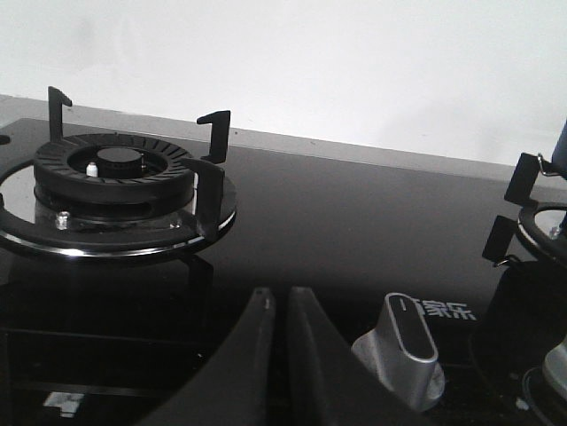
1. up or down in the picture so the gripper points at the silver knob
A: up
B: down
B
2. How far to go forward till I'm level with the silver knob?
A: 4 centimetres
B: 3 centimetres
A
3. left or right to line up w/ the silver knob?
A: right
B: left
A
